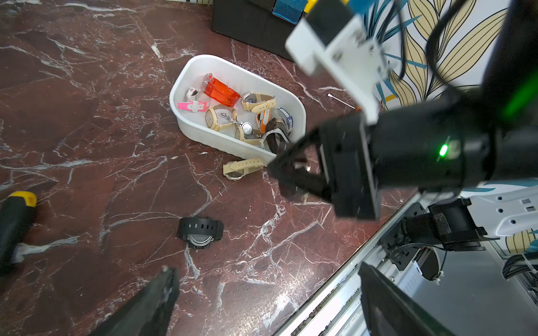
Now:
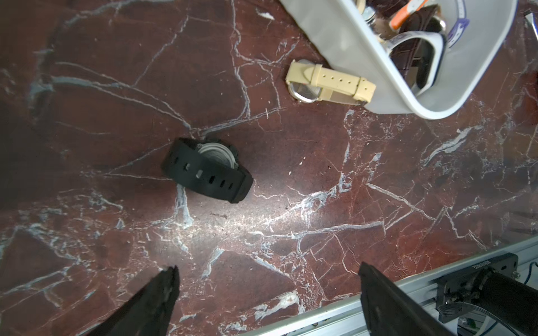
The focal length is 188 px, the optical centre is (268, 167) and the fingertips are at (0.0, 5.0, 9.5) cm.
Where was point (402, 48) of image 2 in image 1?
[269, 139]
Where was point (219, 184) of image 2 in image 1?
[206, 227]
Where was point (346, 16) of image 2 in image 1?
[233, 141]
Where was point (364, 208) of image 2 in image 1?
[300, 218]
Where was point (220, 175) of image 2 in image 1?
[205, 223]
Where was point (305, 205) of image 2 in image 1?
[263, 232]
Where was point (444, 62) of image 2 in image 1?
[292, 133]
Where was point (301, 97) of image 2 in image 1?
[234, 178]
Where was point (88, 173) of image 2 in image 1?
[133, 268]
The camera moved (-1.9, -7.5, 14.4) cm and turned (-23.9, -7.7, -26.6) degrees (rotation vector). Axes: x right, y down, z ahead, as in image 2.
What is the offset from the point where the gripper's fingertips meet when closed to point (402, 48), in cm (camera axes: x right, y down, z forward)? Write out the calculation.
Match in image 1: (269, 139)
Lens distortion: small
Corrected for the turn = (269, 139) rotated by (23.9, 7.7, 26.6) degrees = (331, 61)
Parallax in x = 331 - 402 = -71 px
Pixels from centre = 331 - 268 = 63 px
Depth = (focal length × move right - pixels from centre × move ahead) / parallax = (188 × (-1.9) - 63 × 14.4) / (-71) = (-357.2 - 907.2) / (-71) = -1264.4 / (-71) = 17.8 cm
Right of the camera ≈ 12.8 cm
Down from the camera ≈ -10.6 cm
From the fingertips = (right, down, depth) - fingertips = (12.8, -10.6, 17.8) - (0.0, 5.0, 9.5) = (12.8, -15.6, 8.3) cm
Would closing now pinch that exact spot? no
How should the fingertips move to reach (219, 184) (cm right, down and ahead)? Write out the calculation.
Match in image 1: (206, 227)
Lens distortion: small, but non-square pixels can throw off triangulation
Depth by eye ≈ 11.4 cm
Right of the camera = (x - centre x) × depth / focal length = (219 - 268) × 11.4 / 188 = -3.0 cm
Down from the camera = (y - centre y) × depth / focal length = (184 - 167) × 11.4 / 188 = 1.0 cm
From the fingertips = (right, down, depth) - fingertips = (-3.0, 1.0, 11.4) - (0.0, 5.0, 9.5) = (-3.0, -4.0, 1.9) cm
Would closing now pinch that exact spot? no
